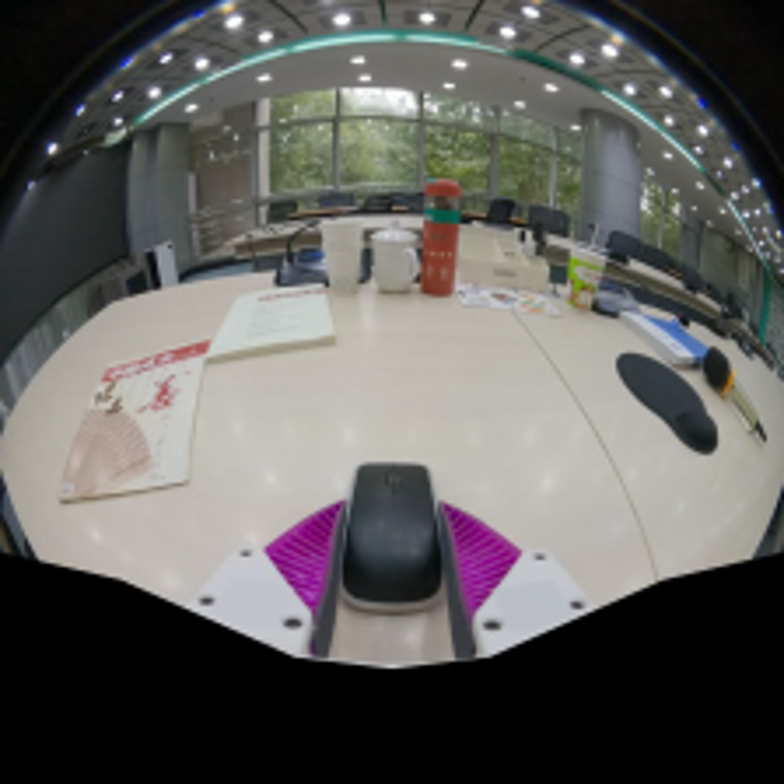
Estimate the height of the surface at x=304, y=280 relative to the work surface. About 1.6 cm.
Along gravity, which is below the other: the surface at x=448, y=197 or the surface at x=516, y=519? The surface at x=516, y=519.
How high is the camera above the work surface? About 19.1 cm.
